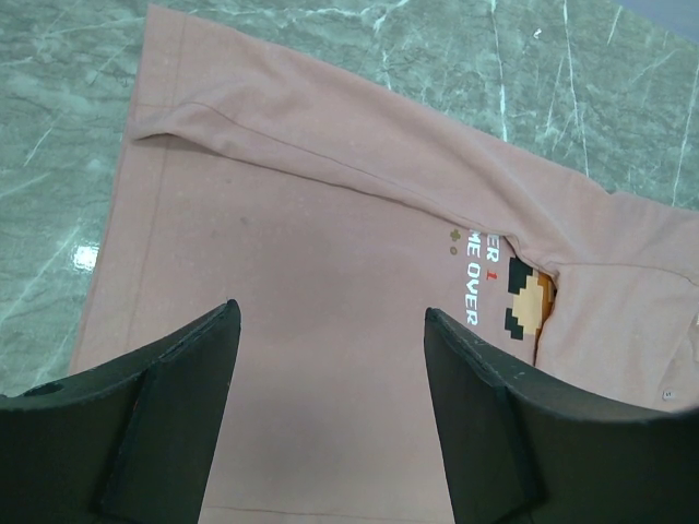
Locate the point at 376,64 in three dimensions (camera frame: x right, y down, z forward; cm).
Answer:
(2.5, -17.8, 38.0)

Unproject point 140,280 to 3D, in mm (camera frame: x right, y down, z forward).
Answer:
(-142, 10, 291)

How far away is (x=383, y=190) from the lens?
0.362 meters

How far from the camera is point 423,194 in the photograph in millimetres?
375

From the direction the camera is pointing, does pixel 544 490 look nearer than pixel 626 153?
Yes

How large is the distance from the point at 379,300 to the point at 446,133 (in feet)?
0.551

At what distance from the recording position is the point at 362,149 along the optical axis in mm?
359

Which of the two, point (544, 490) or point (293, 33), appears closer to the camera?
point (544, 490)

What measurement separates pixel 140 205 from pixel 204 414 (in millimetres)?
226

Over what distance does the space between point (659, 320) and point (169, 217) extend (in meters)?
0.497

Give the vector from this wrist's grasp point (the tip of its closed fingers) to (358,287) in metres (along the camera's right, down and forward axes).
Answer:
(0.015, 0.001, 0.195)

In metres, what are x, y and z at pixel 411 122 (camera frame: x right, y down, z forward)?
(0.056, -0.126, 0.379)

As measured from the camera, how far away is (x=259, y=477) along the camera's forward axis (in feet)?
0.986

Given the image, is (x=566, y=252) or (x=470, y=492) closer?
(x=470, y=492)

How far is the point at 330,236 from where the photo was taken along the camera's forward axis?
34.2 cm

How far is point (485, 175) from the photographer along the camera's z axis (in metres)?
0.398

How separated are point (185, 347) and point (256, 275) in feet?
0.715

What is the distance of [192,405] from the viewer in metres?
0.106

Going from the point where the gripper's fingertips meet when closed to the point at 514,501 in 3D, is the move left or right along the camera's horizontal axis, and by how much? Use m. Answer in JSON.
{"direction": "right", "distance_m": 0.034}

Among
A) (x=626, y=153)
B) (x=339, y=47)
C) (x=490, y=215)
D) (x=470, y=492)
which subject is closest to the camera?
(x=470, y=492)

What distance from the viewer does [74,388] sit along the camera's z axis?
0.075 meters

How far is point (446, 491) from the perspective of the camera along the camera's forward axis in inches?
13.72

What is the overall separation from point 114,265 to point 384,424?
0.231m

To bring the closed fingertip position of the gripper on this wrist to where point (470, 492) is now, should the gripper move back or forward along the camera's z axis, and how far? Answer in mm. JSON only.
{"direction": "back", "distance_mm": 56}

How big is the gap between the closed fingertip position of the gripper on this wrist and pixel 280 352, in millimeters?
179

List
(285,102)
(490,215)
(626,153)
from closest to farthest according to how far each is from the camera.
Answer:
(285,102) → (490,215) → (626,153)

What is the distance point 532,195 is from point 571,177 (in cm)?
6.0
